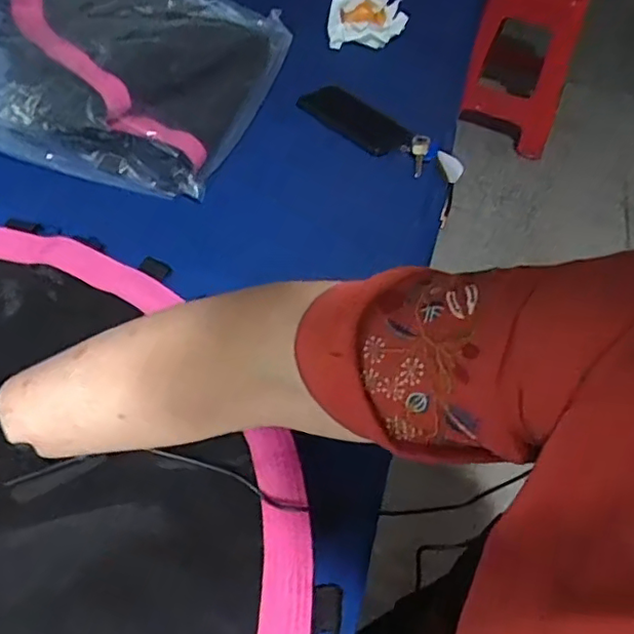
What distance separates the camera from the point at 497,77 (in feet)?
6.615

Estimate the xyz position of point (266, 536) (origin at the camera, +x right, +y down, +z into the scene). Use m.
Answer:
(-0.039, 0.168, 0.465)

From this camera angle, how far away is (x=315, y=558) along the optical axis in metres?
0.462

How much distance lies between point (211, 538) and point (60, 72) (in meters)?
0.527

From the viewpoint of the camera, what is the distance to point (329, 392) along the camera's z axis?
319 mm

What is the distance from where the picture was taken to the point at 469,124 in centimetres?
188.9

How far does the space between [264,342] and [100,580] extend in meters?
0.237

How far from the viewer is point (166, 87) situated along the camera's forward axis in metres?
0.772

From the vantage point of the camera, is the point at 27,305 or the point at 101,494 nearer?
the point at 101,494

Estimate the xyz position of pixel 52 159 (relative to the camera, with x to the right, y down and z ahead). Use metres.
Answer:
(-0.312, -0.186, 0.717)

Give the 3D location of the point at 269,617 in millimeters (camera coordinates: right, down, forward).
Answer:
(-34, 216, 435)

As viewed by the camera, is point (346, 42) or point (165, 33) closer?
point (165, 33)

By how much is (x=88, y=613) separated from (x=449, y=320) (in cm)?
33.7

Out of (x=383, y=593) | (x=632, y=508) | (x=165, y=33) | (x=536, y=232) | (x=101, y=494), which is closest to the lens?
(x=632, y=508)

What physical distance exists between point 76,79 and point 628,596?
69.4cm

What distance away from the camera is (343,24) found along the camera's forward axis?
0.962 metres

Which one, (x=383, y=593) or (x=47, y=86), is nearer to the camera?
(x=47, y=86)

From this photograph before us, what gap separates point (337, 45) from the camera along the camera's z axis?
3.167 feet

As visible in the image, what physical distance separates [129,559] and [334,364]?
0.256m

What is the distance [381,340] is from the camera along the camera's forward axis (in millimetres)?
297

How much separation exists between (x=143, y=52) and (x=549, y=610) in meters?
0.738

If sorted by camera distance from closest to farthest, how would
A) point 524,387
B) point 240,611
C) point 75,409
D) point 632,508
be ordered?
1. point 632,508
2. point 524,387
3. point 75,409
4. point 240,611

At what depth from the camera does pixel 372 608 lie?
114.4cm
